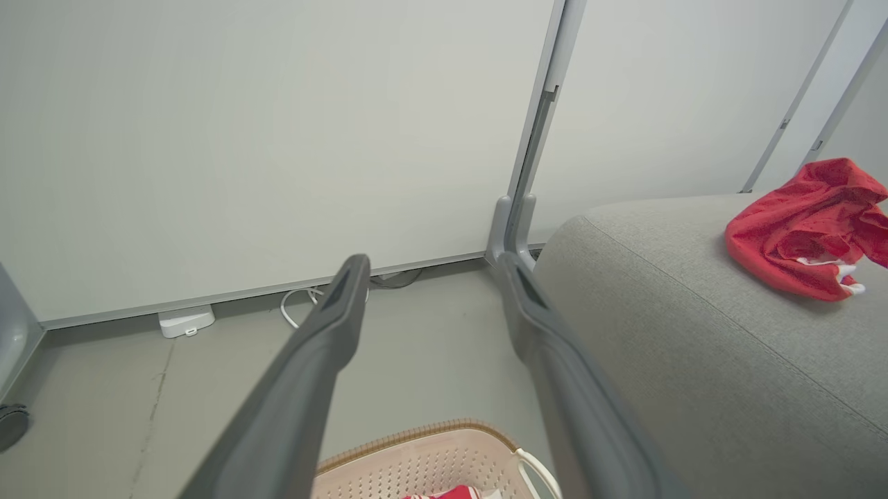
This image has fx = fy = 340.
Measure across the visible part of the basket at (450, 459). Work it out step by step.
True size ≈ 23.2 cm
Opposite edges: (329, 459), (535, 459)
Size in the image = 535 - 329 = 206 px
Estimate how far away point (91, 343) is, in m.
0.61
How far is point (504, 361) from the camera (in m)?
0.71
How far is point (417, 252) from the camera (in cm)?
82.3
